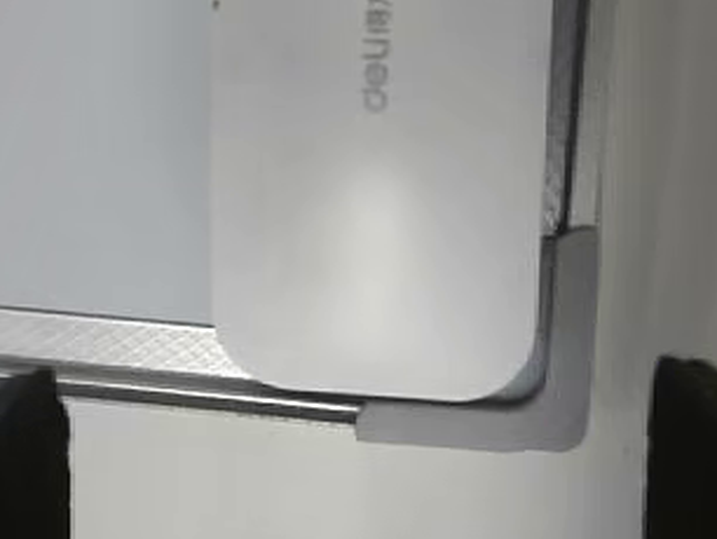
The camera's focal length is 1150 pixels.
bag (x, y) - Bag not found.
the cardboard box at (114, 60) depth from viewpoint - Cardboard box not visible.
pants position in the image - Not in view.
